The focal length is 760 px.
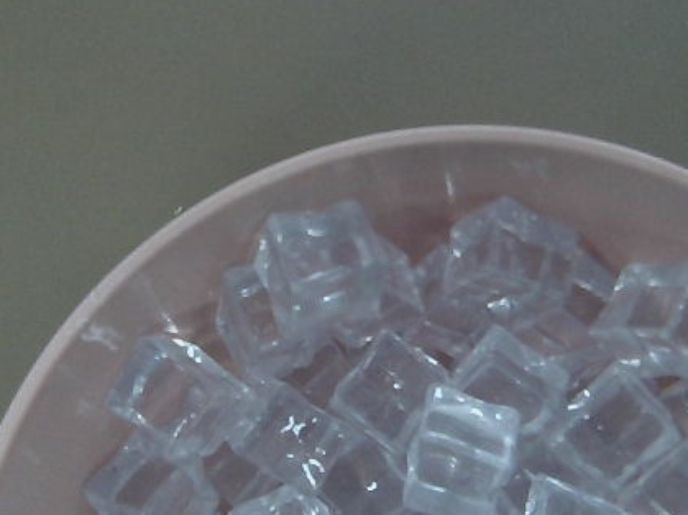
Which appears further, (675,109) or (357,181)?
(675,109)

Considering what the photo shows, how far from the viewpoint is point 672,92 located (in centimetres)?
24.9

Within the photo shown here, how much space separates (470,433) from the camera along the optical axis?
6.91 inches

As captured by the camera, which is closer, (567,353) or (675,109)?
(567,353)

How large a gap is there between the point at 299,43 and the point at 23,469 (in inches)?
6.43

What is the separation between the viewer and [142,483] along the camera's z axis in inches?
7.09

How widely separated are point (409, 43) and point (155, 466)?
0.158 m

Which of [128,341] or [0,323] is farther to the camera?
[0,323]

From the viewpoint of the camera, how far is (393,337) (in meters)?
0.188

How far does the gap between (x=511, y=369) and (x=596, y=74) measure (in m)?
0.119

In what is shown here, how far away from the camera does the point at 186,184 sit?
0.254 metres

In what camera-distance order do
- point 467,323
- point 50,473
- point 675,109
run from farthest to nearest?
point 675,109
point 467,323
point 50,473

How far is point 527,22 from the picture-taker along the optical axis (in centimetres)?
25.5

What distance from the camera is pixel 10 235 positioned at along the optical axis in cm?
25.5

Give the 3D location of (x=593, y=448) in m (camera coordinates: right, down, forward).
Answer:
(0.059, 0.045, 0.176)

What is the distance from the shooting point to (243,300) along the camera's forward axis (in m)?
0.175

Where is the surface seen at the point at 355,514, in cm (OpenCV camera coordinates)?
(0.3, 6.3, 18.4)

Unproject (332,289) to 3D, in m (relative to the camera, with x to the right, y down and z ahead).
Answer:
(-0.003, 0.007, 0.171)

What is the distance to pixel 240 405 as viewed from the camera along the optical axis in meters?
0.181

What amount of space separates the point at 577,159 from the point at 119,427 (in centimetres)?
11.9

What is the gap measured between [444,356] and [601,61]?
125 millimetres

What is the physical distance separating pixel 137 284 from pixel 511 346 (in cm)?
8.8

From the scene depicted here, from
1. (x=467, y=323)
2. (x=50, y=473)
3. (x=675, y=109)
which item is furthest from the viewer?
(x=675, y=109)
